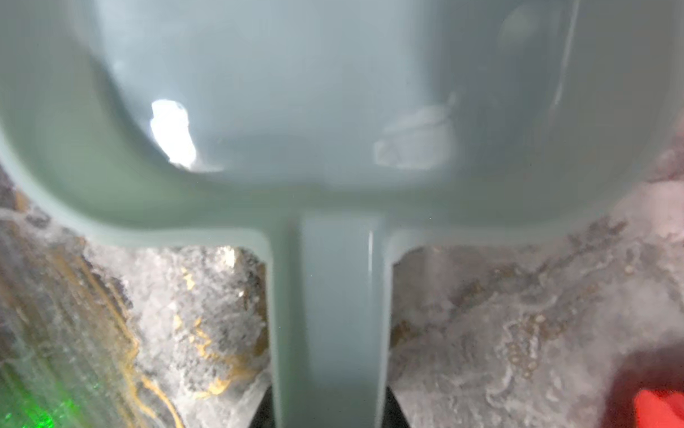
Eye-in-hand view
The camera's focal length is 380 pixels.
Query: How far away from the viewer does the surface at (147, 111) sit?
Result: 0.083 m
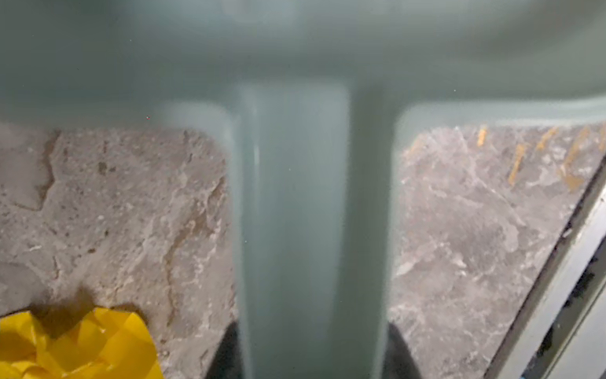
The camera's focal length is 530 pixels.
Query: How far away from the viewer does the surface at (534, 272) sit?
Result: 0.187 m
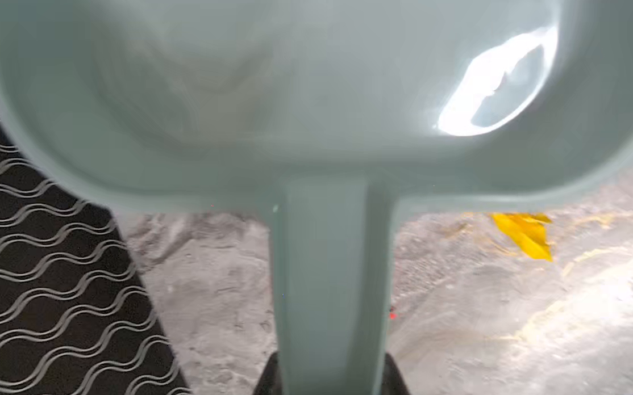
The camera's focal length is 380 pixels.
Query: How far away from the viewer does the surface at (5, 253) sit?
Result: 0.552 m
